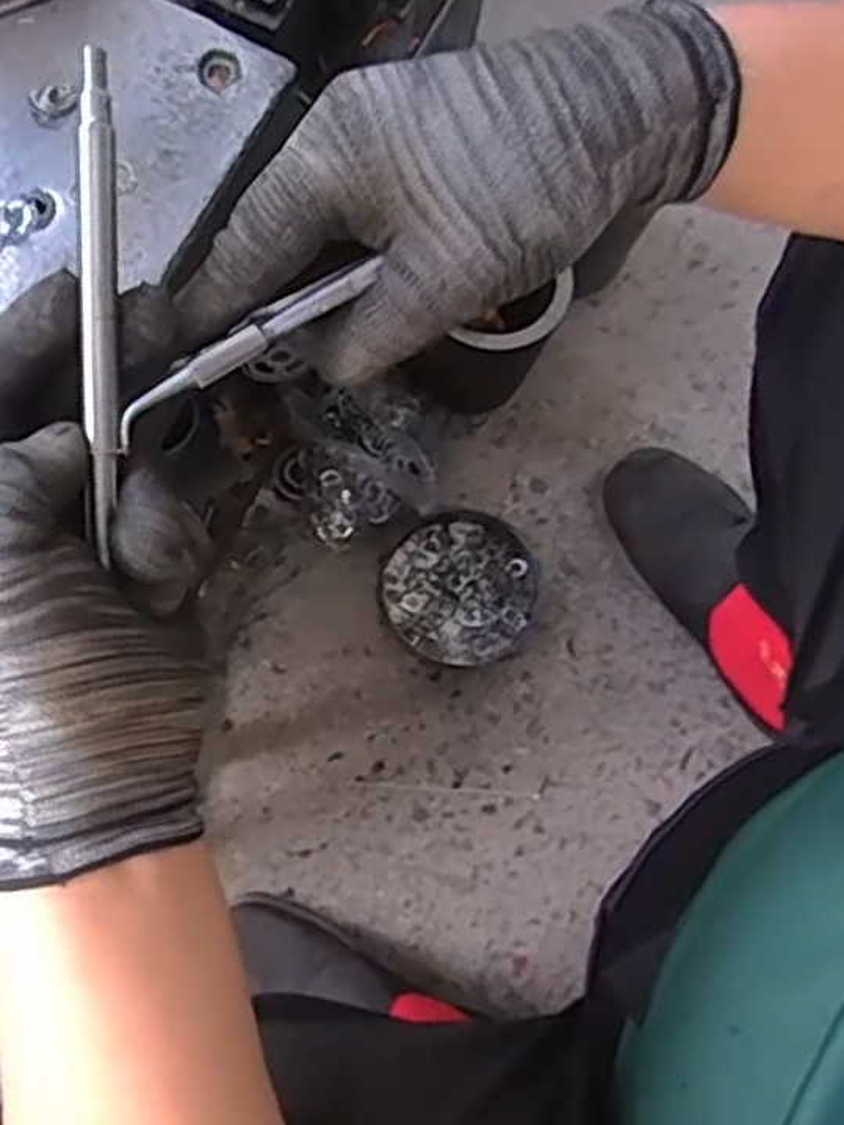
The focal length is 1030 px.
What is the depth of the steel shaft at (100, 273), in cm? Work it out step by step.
Opposite edges: (93, 45), (103, 563)
True span ≈ 15.5 cm
Apparent span = √((103 - 93)² + (563 - 45)²) = 518 px
Distance = focal length × true span / apparent span = 1030 × 15.5 / 518 = 30.8 cm
